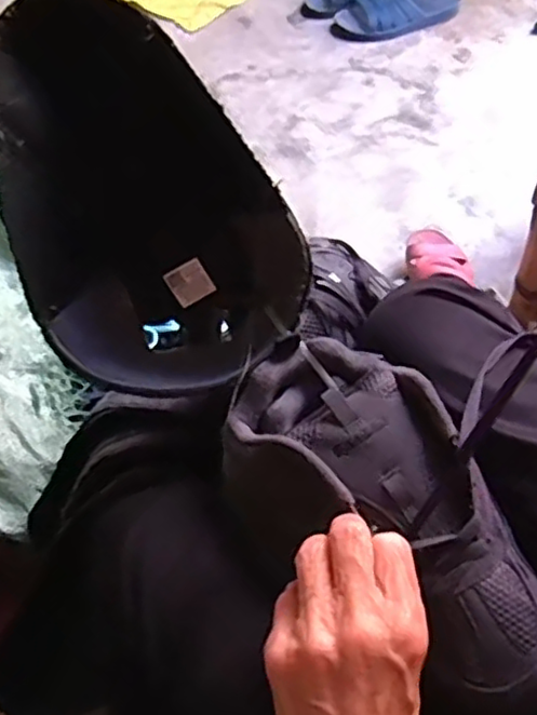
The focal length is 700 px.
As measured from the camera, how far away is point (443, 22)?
133.7 centimetres

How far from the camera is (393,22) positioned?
1.314 meters

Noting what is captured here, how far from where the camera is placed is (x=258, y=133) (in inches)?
50.82

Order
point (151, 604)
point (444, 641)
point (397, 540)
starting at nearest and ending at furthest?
1. point (397, 540)
2. point (444, 641)
3. point (151, 604)

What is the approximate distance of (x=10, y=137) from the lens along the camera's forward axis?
39.7cm

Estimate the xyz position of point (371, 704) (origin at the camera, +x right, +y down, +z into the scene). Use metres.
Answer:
(0.044, 0.148, 0.291)

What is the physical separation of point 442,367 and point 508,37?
3.704 ft

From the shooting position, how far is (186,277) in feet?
1.564

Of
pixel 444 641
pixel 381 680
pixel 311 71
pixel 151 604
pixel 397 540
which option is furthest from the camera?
pixel 311 71

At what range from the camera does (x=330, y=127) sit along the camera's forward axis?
48.23 inches

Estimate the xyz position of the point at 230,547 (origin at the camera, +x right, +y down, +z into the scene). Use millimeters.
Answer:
(-20, 112, 415)

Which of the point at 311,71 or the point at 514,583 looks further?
the point at 311,71

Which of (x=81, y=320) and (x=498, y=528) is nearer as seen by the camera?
(x=498, y=528)

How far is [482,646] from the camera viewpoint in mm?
356

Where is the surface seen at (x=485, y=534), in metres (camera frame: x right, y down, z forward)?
(0.122, 0.099, 0.377)

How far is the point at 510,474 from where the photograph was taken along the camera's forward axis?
1.314 ft

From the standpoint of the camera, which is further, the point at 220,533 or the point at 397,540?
the point at 220,533

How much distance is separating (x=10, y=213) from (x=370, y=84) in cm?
102.2

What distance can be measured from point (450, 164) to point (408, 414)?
0.858 metres

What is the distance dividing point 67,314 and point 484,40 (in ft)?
3.833

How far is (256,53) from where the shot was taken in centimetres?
137.6

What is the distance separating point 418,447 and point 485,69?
1.104m
